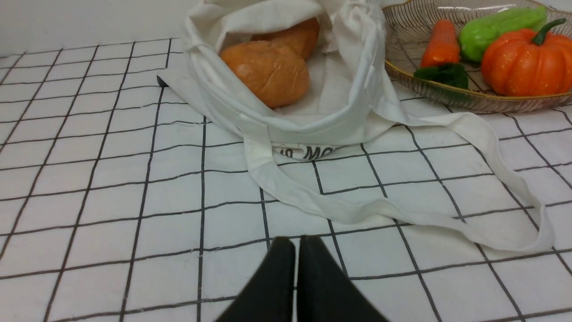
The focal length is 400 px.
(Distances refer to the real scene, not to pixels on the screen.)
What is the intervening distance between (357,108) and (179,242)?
172mm

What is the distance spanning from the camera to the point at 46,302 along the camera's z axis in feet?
0.836

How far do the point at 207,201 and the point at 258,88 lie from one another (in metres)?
0.114

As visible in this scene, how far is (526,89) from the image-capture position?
0.369 metres

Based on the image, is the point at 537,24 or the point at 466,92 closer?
the point at 466,92

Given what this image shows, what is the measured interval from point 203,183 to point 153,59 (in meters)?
0.236

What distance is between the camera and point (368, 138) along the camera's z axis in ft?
1.169

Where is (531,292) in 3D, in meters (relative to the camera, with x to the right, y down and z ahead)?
(0.150, 0.078, 0.250)

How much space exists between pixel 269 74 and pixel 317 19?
10.6cm

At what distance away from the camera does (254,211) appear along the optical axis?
306 mm

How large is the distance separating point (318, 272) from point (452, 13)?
51.0 centimetres

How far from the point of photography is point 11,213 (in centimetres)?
31.1

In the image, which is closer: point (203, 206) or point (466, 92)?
point (203, 206)

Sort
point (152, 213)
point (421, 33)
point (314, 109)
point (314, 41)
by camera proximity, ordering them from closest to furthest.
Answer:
point (152, 213), point (314, 109), point (314, 41), point (421, 33)

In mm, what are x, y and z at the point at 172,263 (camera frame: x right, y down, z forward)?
(-78, 66, 274)

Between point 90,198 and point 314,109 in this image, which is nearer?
point 90,198

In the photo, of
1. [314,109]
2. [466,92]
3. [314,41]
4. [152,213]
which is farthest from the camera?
[314,41]

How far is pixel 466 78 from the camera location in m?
0.375

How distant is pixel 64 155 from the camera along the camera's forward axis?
1.189 ft

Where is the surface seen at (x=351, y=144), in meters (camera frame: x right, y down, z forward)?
(0.055, -0.019, 0.348)

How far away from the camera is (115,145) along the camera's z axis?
372 mm

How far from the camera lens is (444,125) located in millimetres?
361

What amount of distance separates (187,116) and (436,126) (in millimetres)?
240
